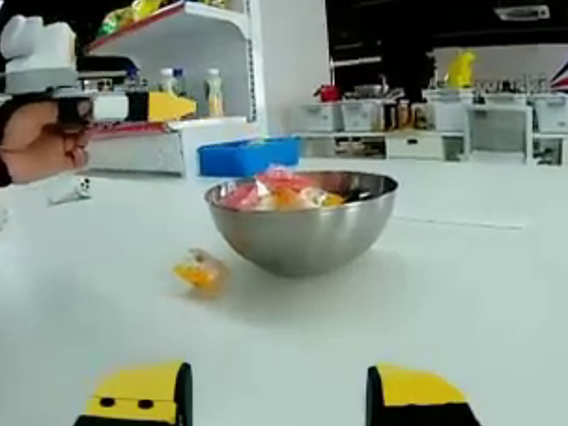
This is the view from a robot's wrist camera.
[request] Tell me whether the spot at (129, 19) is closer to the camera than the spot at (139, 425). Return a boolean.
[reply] False
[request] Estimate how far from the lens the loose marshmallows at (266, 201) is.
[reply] I don't see the loose marshmallows anywhere in the frame.
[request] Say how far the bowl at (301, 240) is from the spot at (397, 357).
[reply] 12.8 cm.
